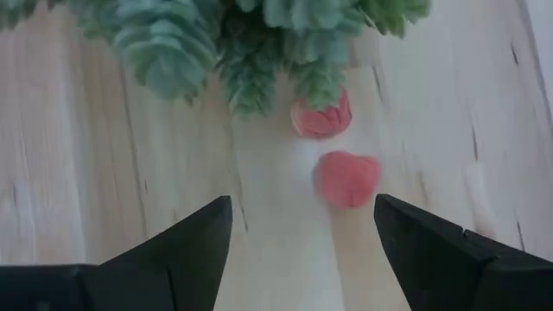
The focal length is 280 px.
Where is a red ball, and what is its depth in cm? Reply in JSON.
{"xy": [348, 174], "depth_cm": 14.5}
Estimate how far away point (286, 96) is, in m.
0.153
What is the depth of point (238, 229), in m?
0.148
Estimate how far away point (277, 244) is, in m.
0.148
